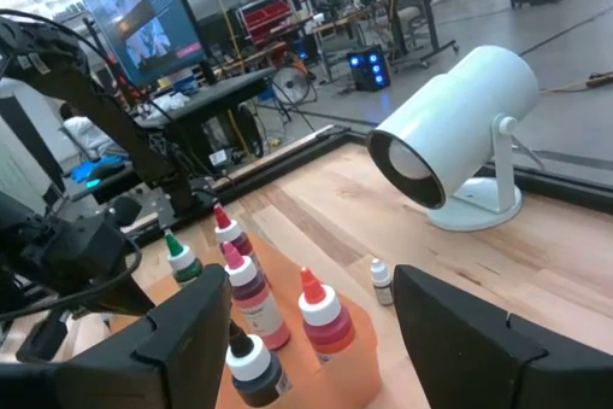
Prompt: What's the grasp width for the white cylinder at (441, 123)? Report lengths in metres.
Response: 0.099 metres.

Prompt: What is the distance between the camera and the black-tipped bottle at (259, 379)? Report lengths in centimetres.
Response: 25.3 centimetres.

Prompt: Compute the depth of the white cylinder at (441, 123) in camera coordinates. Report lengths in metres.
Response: 0.373 metres.

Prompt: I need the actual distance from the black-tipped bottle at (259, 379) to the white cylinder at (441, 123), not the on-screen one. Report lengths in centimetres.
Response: 28.4 centimetres.

